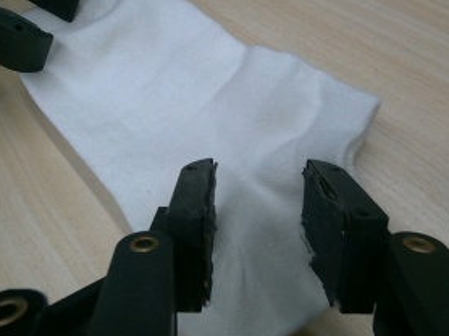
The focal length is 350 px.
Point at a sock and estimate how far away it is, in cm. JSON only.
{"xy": [194, 100], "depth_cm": 13.1}
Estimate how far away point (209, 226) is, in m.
0.077
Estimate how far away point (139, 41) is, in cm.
15.9
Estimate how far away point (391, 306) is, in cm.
6.2
